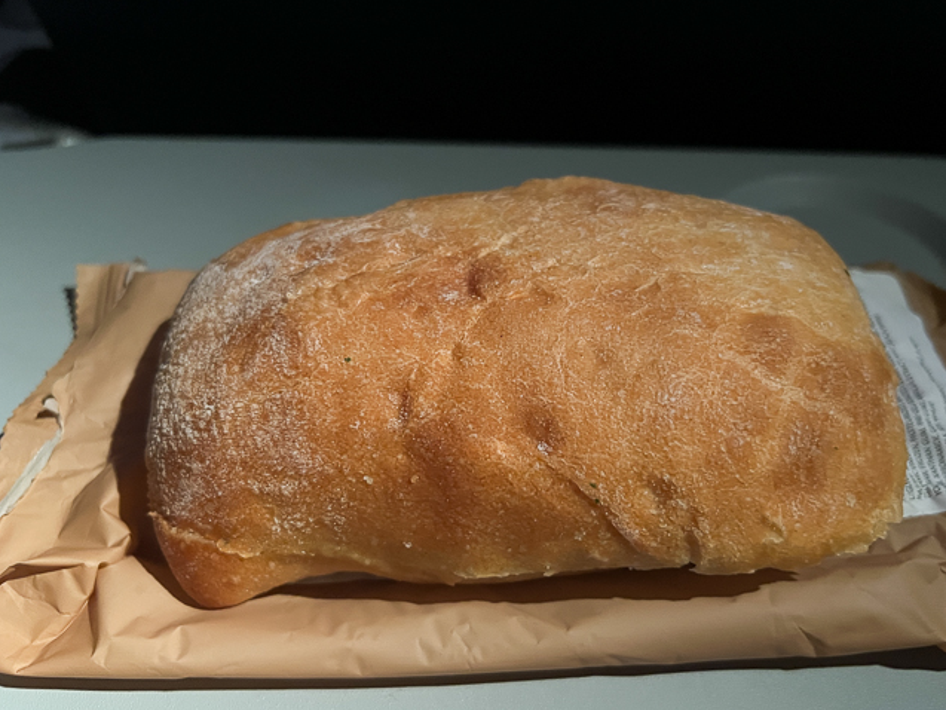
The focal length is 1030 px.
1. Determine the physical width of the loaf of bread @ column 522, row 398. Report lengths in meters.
Just about 0.082 m.
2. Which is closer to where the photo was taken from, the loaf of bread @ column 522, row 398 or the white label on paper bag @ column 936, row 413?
Closer: the loaf of bread
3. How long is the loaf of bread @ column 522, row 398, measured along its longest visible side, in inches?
Around 6.2 in long.
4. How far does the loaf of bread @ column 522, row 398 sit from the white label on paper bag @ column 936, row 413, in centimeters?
Roughly 11.6 cm.
